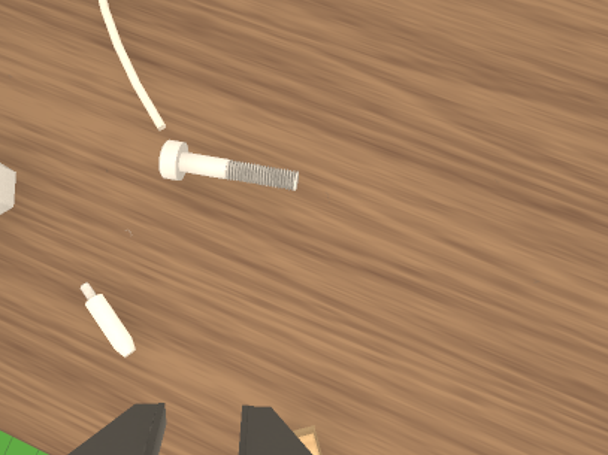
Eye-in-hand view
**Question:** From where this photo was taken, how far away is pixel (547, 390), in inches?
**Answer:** 11.1 inches

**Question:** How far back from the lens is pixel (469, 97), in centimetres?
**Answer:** 30.8 centimetres

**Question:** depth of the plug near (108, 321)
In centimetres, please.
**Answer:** 28.5 centimetres

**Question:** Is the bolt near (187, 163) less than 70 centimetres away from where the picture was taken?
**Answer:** Yes

